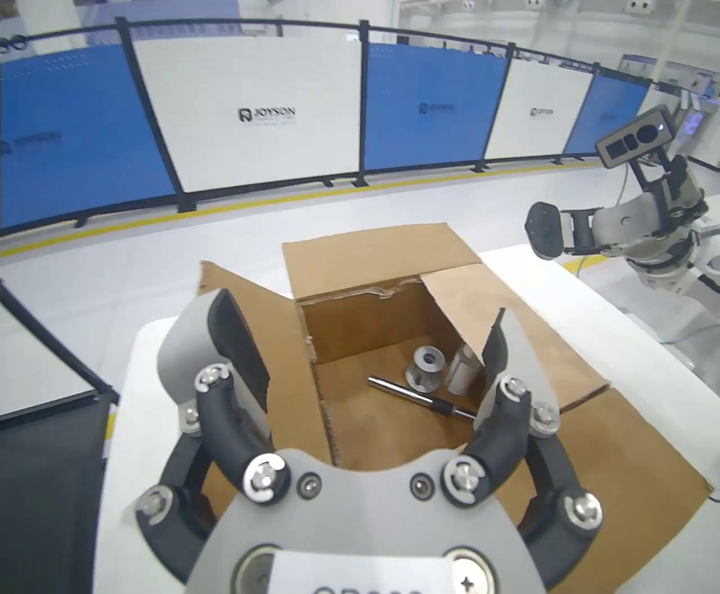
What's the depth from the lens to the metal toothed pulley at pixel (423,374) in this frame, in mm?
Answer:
I'd say 401 millimetres.
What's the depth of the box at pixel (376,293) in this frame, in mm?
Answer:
I'd say 385 millimetres.
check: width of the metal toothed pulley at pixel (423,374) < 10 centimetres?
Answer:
Yes
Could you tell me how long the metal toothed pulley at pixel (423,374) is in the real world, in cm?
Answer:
Roughly 7.6 centimetres.
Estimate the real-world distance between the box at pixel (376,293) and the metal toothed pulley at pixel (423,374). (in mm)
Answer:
About 141 millimetres apart.
